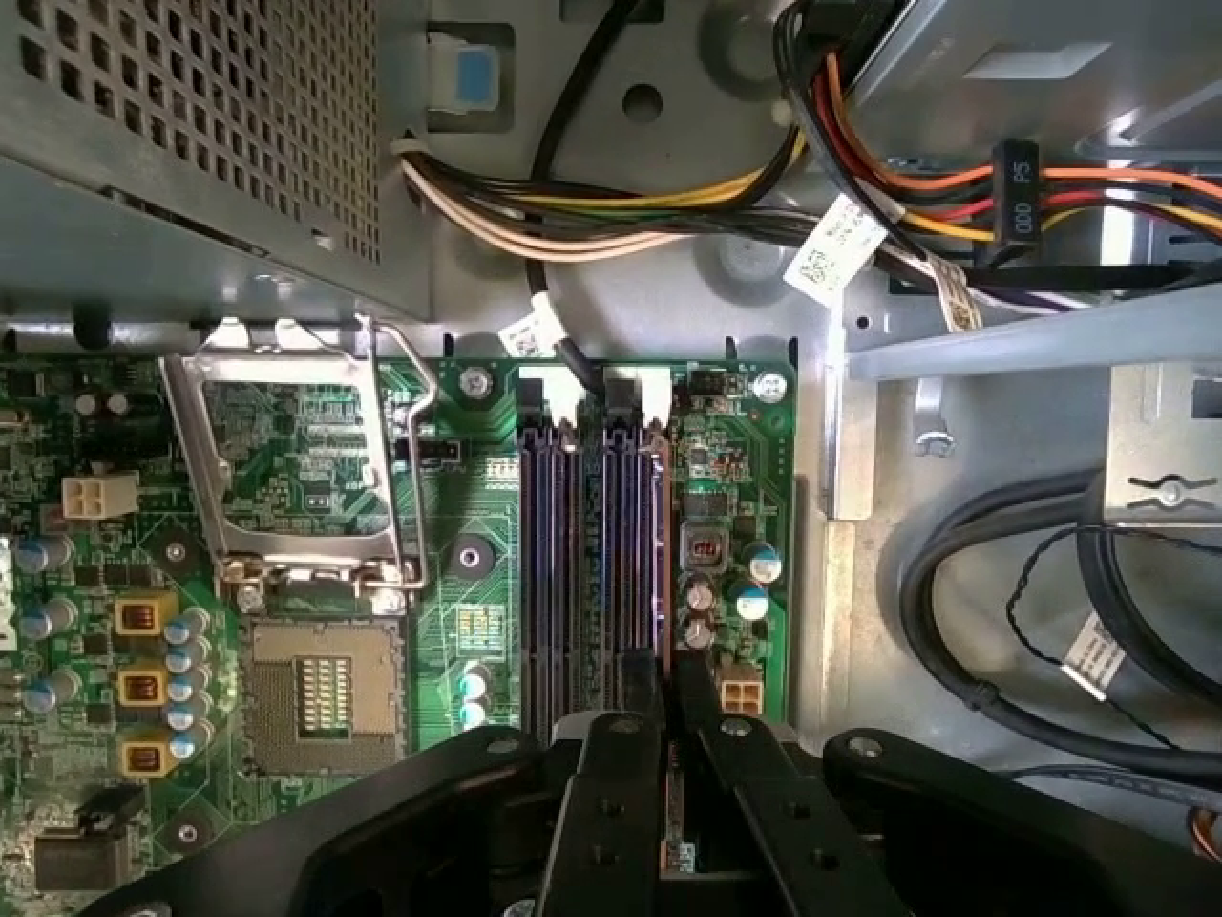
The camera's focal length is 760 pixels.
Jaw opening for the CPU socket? 1.6 inches
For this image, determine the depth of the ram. 7.1 inches
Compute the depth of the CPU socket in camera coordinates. 7.5 inches
